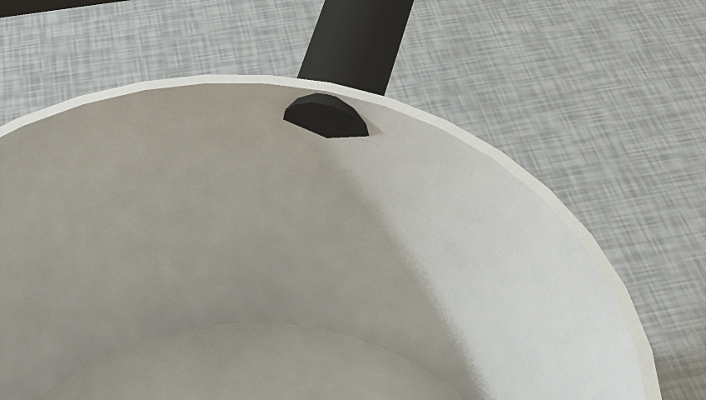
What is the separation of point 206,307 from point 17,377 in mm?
55

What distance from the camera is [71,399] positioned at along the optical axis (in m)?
0.32

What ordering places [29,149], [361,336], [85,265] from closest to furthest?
[29,149]
[85,265]
[361,336]

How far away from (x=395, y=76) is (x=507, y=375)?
15.1 cm

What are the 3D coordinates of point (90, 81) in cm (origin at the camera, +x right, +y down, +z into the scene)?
(-9.3, -4.2, 41.5)

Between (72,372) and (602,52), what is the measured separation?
220 millimetres

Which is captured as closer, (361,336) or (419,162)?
(419,162)

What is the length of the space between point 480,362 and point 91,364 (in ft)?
0.36

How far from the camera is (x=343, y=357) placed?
0.33m

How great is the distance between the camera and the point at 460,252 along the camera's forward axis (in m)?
0.29

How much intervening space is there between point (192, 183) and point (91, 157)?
28 mm

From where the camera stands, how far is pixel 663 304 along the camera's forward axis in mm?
350

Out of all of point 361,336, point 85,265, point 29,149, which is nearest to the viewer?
point 29,149

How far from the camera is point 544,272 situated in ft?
0.86

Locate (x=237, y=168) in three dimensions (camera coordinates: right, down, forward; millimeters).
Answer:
(-29, -8, 294)

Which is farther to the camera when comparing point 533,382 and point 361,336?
point 361,336

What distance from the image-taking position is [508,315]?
0.931 ft

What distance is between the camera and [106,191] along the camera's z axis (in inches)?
11.43

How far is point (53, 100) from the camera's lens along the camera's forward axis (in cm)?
40.8

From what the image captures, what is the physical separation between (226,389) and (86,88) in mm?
139

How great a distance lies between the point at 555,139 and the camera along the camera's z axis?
0.40 metres

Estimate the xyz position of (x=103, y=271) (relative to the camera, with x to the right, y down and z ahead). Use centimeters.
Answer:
(-6.6, 1.9, 30.9)

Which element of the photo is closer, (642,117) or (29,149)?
(29,149)
